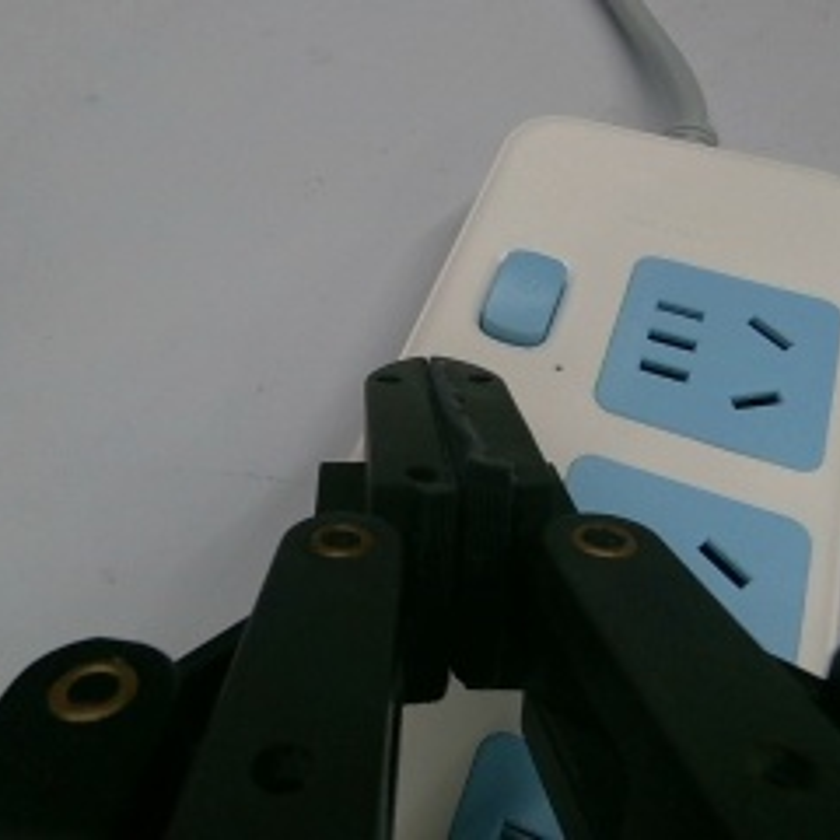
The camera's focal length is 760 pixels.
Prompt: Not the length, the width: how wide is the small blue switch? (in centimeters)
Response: 1.1 cm

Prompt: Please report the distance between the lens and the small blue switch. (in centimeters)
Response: 12.9 cm

